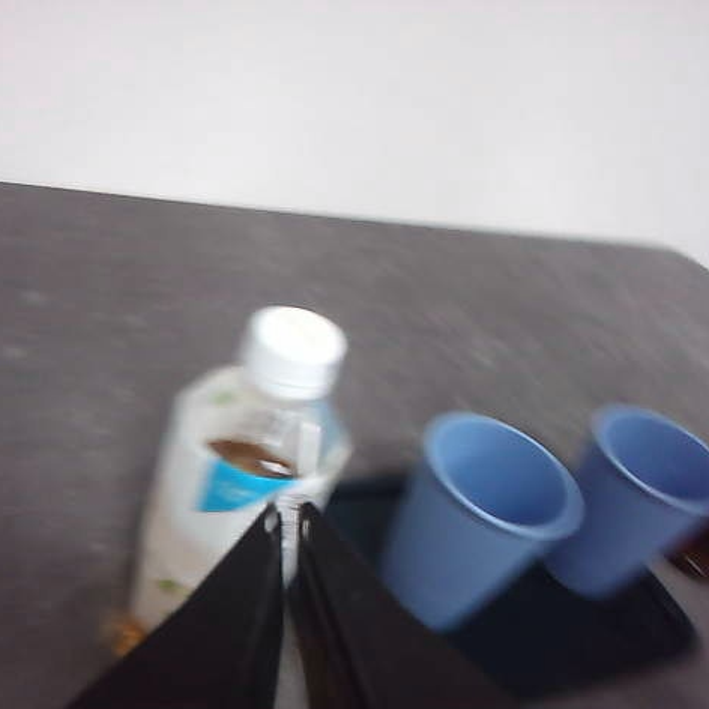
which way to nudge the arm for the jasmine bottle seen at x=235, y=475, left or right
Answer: left
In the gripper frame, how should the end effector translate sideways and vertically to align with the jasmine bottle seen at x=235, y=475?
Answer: left: 0.019 m, down: 0.042 m
